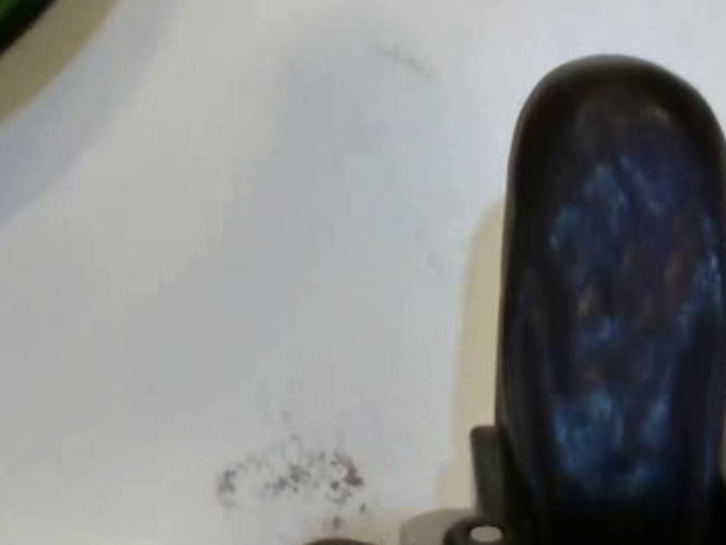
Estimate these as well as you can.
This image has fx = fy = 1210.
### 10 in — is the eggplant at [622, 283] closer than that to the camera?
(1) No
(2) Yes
2

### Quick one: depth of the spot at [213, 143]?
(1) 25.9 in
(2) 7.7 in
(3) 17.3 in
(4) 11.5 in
4

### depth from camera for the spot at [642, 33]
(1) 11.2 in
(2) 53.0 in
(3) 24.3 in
1

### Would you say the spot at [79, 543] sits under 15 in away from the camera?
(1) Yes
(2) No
1

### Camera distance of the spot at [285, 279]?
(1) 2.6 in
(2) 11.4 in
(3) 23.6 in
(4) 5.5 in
2

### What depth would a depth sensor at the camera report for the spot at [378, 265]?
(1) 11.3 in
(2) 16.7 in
1

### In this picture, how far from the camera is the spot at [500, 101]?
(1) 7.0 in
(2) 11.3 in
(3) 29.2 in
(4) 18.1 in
2

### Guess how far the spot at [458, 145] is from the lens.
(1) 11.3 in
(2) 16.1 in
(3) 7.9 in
1

